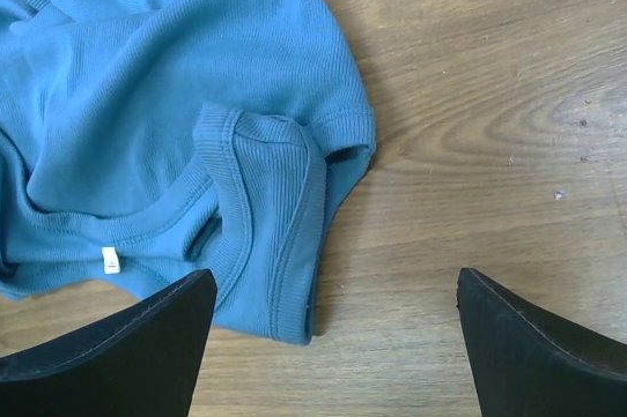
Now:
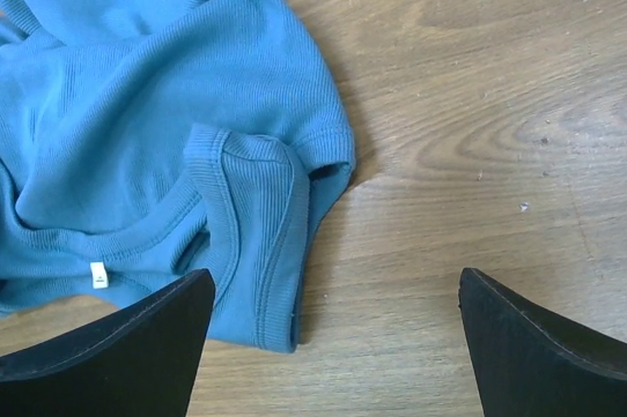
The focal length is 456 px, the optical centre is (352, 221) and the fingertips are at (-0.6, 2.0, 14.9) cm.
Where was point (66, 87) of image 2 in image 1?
[75, 65]
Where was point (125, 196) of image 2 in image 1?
[136, 179]
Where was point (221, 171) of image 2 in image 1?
[233, 153]
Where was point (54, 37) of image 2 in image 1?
[63, 13]
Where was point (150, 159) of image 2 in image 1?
[162, 141]
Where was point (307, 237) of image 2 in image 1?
[323, 224]
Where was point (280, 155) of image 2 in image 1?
[295, 137]
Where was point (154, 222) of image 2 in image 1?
[165, 206]
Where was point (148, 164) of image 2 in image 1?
[160, 146]
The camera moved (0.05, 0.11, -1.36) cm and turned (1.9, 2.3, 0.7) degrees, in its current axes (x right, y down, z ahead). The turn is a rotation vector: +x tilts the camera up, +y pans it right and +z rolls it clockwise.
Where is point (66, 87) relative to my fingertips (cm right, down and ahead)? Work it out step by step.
Same point in image 1: (75, 65)
Lens distortion: small
Corrected for the turn = (75, 65) rotated by (-1.9, -2.3, -0.7) degrees = (51, 81)
Shift in x = 51 − 66 = -15 px
Pixels from centre = 51 − 352 = -301 px
Depth = (focal length × move right − pixels from centre × move ahead) ÷ shift = (456 × 0.05 − (-301) × (-1.36)) ÷ (-15) = (22.8 − 409.36) ÷ (-15) = -386.56 ÷ (-15) = 25.8 cm
Right of the camera ≈ -16.5 cm
Down from the camera ≈ -7.7 cm
From the fingertips = (right, down, depth) − fingertips = (-16.5, -7.7, 25.8) − (-0.6, 2.0, 14.9) = (-15.9, -9.7, 10.9) cm
Is that point where the fingertips would close? no
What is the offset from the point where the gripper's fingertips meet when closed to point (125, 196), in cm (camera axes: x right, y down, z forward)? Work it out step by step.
Same point in image 1: (136, 179)
Lens distortion: small, but the point shifts too little to triangulate reliably
Depth by eye ≈ 27.7 cm
Right of the camera = (x − centre x) × depth ÷ focal length = (125 − 352) × 27.7 ÷ 456 = -13.8 cm
Down from the camera = (y − centre y) × depth ÷ focal length = (196 − 221) × 27.7 ÷ 456 = -1.5 cm
From the fingertips = (right, down, depth) − fingertips = (-13.8, -1.5, 27.7) − (-0.6, 2.0, 14.9) = (-13.2, -3.5, 12.8) cm
Is that point where the fingertips would close? no
